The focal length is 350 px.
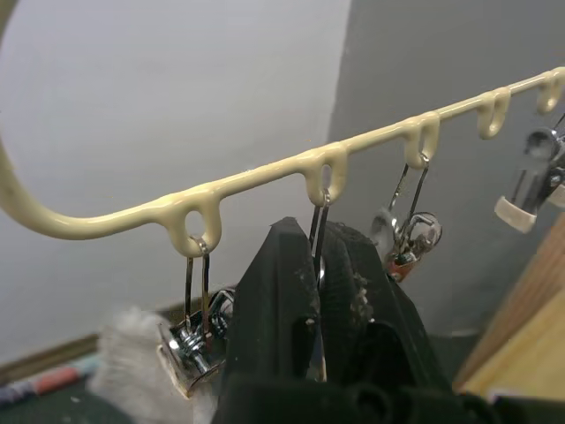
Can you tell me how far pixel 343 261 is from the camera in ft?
0.250

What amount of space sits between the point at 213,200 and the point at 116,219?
2.5 centimetres

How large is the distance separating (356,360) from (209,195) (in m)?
0.056

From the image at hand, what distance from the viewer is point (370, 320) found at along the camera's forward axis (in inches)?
2.50

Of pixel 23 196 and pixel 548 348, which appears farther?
pixel 548 348

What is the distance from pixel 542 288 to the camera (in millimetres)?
429

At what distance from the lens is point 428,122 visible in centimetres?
12.0

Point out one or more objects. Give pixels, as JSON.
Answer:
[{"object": "metal clip", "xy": [318, 230]}]

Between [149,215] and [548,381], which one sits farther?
[548,381]

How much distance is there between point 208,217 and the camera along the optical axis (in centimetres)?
9.7

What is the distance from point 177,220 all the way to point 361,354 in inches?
2.24

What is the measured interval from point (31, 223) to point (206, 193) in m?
0.042

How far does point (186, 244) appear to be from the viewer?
96 millimetres

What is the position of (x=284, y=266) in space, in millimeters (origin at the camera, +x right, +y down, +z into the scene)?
(1, 11, 73)

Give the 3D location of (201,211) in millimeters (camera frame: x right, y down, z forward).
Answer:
(-22, 0, 97)

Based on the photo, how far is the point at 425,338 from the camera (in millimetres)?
64

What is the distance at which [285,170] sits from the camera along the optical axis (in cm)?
10.0

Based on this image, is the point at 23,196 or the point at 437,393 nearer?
the point at 437,393
